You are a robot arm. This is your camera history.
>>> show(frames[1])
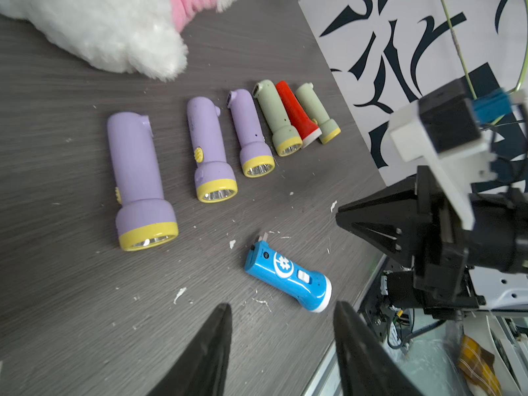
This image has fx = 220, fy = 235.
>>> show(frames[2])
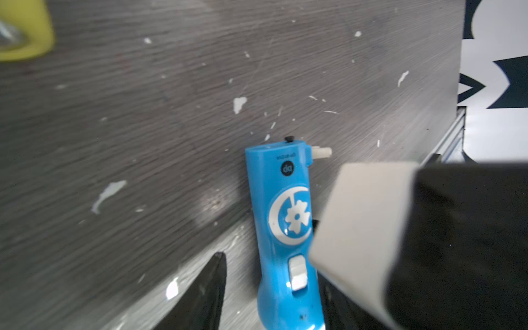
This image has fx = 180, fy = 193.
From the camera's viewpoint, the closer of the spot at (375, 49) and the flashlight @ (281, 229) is the flashlight @ (281, 229).
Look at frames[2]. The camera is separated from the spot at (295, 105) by 134 mm.
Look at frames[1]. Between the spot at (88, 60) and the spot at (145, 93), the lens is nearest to the spot at (88, 60).
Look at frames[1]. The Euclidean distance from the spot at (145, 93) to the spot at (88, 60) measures 61 mm.
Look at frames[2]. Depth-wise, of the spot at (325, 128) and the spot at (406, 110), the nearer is the spot at (325, 128).
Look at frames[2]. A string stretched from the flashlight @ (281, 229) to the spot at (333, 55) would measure 134 mm.
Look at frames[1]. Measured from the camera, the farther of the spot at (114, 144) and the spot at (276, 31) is the spot at (276, 31).
